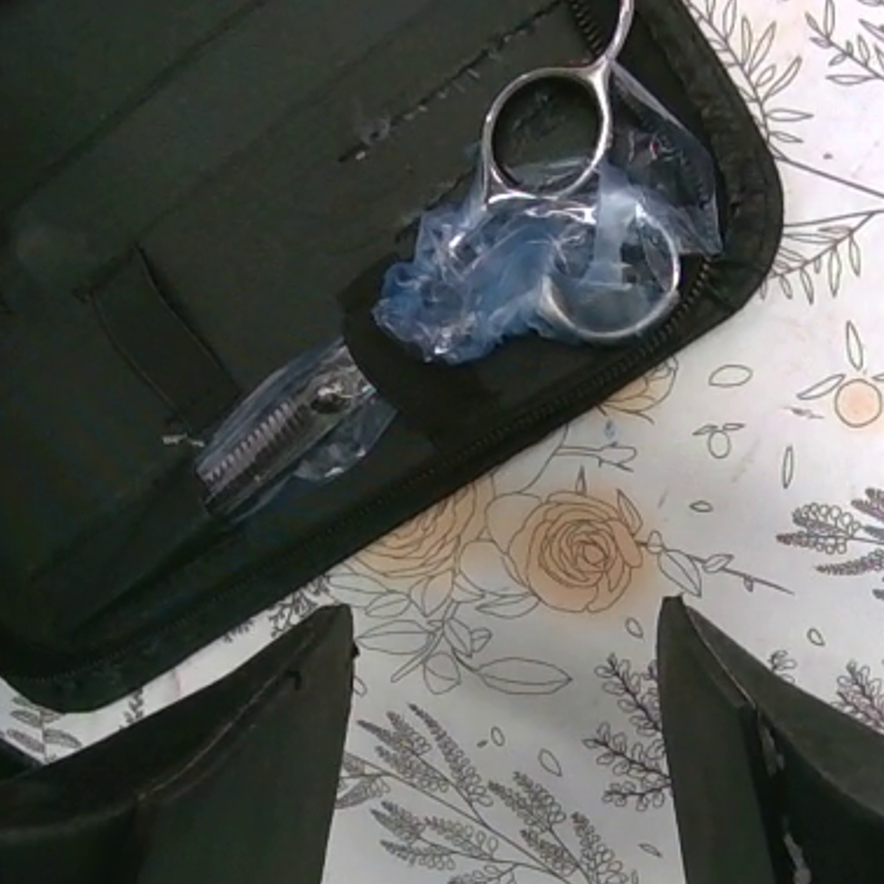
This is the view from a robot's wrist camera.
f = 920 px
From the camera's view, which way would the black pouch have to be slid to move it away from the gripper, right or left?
Left.
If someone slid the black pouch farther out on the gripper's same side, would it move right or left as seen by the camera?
Left.
